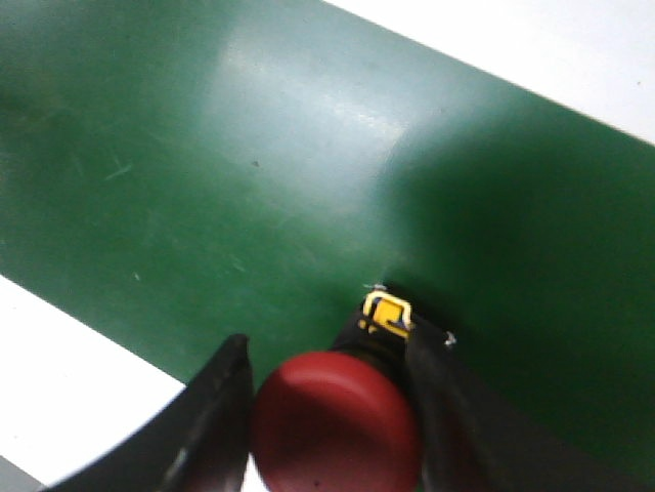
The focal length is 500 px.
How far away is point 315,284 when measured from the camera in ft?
0.60

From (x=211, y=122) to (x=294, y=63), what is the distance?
37 millimetres

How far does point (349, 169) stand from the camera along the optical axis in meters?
0.17

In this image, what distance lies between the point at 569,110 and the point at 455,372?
0.10 meters

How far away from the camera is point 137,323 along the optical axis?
0.20m

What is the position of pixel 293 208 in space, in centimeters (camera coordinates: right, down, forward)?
(-1.1, -0.9, 18.0)

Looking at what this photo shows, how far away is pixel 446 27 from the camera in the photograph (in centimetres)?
21.3

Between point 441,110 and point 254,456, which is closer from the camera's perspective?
point 254,456

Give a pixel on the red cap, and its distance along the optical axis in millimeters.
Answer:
(333, 424), 94 millimeters

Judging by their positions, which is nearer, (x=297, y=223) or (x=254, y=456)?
(x=254, y=456)

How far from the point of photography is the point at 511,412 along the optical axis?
7.9 centimetres

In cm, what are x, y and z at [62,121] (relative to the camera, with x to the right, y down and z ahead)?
(-10.2, -4.4, 19.8)

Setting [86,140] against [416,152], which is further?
[86,140]

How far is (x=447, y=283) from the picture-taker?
171 mm

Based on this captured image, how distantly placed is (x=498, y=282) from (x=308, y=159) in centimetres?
7.7

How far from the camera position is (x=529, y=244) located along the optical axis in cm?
16.3

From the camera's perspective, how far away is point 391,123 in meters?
0.17

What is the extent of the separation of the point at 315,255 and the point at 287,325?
0.03 meters
